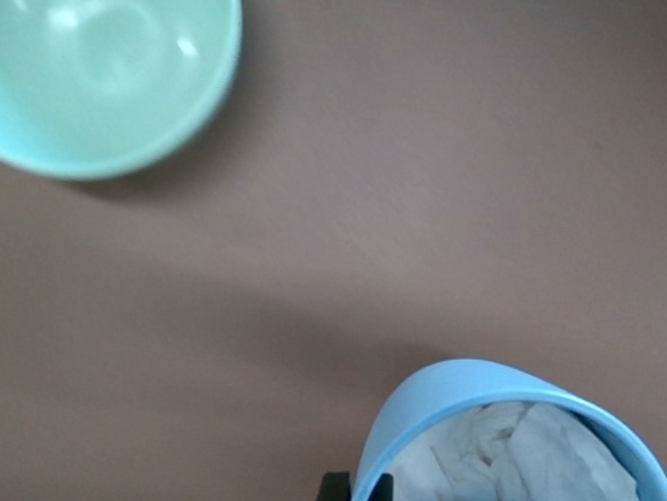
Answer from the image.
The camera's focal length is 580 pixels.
Quick one: the cup at (508, 417) nearer the lens than point (6, 110)?
Yes

More than 19 centimetres between the camera and point (595, 54)?
Yes

Camera distance of point (156, 63)? No need to be exact. Tell me briefly.
I'd estimate 29 centimetres.

how far away is point (30, 364) from the camera in this shot
No need to be exact. Tell me briefly.
Roughly 31 centimetres.

What distance is there between the cup at (508, 417) and point (595, 54)? No need to be exact. Tell me briefly.
Around 21 centimetres, point to point.

From where this photo was taken, how far away is point (597, 107)? No need to be exact. Tell me briefly.
About 29 centimetres.

